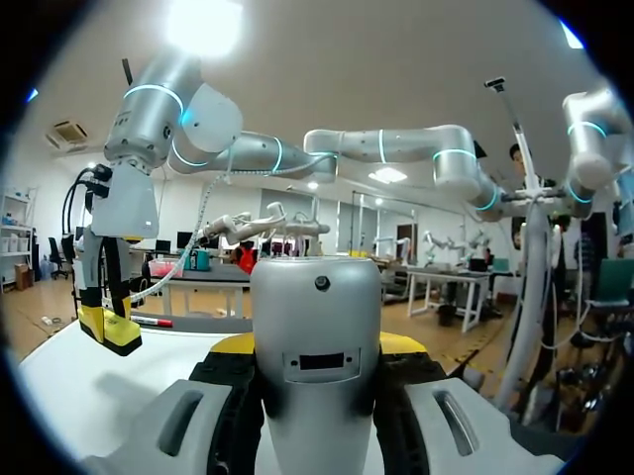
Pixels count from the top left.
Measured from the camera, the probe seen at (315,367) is 0.2 ft away.
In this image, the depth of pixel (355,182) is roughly 14.8 ft.
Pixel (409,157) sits 1.6 ft from the camera.
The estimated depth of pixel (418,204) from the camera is 15.3 ft.
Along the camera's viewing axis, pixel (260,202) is 14.9 ft out.
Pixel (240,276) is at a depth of 4.8 ft.
